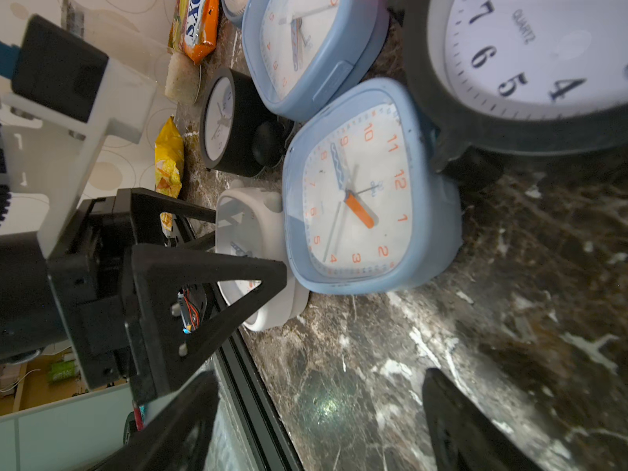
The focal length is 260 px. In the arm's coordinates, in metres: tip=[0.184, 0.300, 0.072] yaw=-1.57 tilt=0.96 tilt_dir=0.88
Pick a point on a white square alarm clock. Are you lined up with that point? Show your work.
White square alarm clock: pixel (253, 228)
Where the gripper would land if it went straight down: (410, 346)
Error right in the picture ≈ -0.087 m
Error up in the picture ≈ 0.061 m
Picture right, in the arm's axes = (cos(yaw), sin(yaw)) = (cos(-1.57), sin(-1.57)) = (0.001, -1.000)
Picture up, in the arm's axes = (-sin(yaw), cos(yaw)) = (1.000, 0.001)
Move = error right * picture right + error up * picture up = -0.087 * (0.001, -1.000) + 0.061 * (1.000, 0.001) = (0.061, 0.087) m
New position = tip + move = (0.184, 0.300) + (0.061, 0.087) = (0.245, 0.387) m
Length of the move = sqrt(0.061^2 + 0.087^2) = 0.106 m
Lined up (within 0.02 m)? 0.106 >= 0.02, so no
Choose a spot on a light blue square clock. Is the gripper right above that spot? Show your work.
Light blue square clock: pixel (359, 192)
Where the gripper would land if it went straight down: (410, 346)
Error right in the picture ≈ -0.010 m
Error up in the picture ≈ 0.073 m
Picture right, in the arm's axes = (cos(yaw), sin(yaw)) = (cos(-1.57), sin(-1.57)) = (0.001, -1.000)
Picture up, in the arm's axes = (-sin(yaw), cos(yaw)) = (1.000, 0.001)
Move = error right * picture right + error up * picture up = -0.010 * (0.001, -1.000) + 0.073 * (1.000, 0.001) = (0.073, 0.010) m
New position = tip + move = (0.184, 0.300) + (0.073, 0.010) = (0.257, 0.310) m
Length of the move = sqrt(0.073^2 + 0.010^2) = 0.074 m
Lined up (within 0.02 m)? 0.074 >= 0.02, so no
